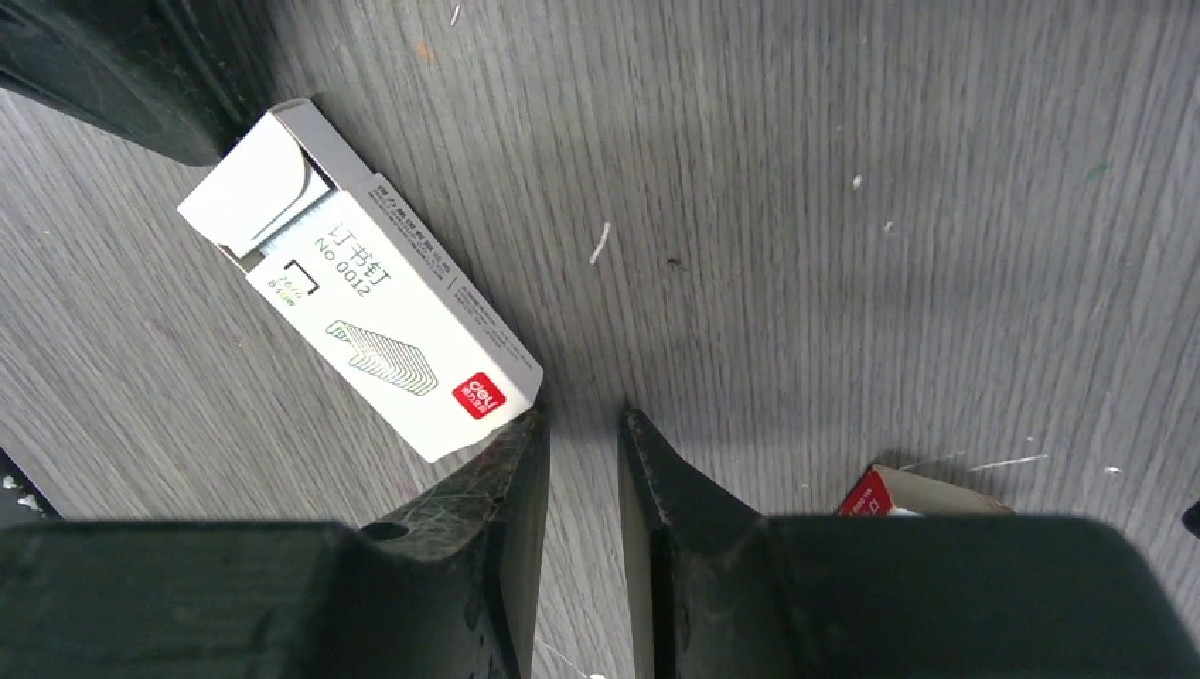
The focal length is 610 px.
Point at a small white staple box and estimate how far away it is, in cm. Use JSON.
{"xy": [323, 234], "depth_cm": 11.1}
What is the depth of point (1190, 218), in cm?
11.5
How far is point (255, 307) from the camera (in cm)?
13.9
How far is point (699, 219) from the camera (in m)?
0.122
